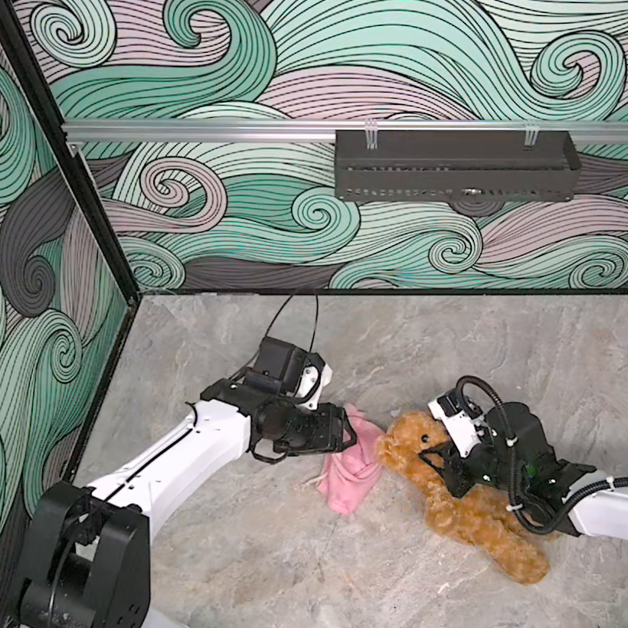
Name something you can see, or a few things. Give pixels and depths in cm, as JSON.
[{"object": "back aluminium rail", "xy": [524, 131], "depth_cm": 95.2}]
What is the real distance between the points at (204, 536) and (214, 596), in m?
0.096
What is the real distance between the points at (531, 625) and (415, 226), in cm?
73.9
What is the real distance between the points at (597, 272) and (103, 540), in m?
1.122
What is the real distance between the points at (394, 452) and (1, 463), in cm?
60.1
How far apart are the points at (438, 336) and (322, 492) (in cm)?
41.2
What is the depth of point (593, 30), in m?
0.860
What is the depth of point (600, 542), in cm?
88.0
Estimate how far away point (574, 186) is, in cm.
91.5
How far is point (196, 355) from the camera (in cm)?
112.3
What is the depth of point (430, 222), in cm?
112.3
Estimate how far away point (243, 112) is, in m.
0.954
